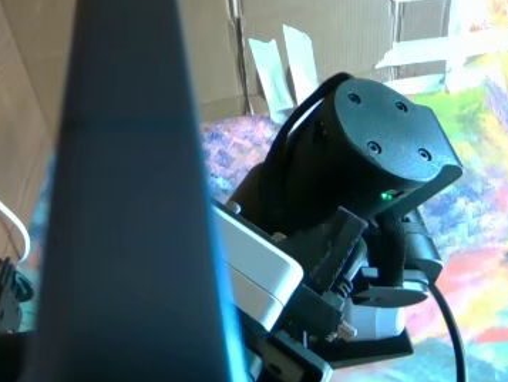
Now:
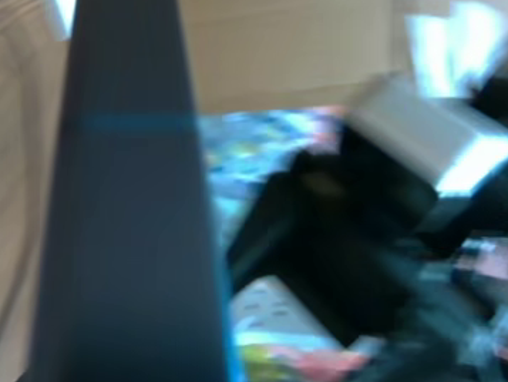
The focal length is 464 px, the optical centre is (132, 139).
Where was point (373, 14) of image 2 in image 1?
[219, 40]
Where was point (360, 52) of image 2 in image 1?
[212, 73]
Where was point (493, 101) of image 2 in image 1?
moved
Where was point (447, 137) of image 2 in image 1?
moved
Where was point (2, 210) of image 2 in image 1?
out of view
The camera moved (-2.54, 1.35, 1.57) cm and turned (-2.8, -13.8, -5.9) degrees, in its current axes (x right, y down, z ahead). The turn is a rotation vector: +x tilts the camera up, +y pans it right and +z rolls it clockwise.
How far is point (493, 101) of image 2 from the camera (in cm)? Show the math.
Same point in image 1: it moved, so can't triangulate
Estimated depth ≈ 19.5 cm
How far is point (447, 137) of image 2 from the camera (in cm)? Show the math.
Same point in image 1: it moved, so can't triangulate
Estimated depth ≈ 13.6 cm
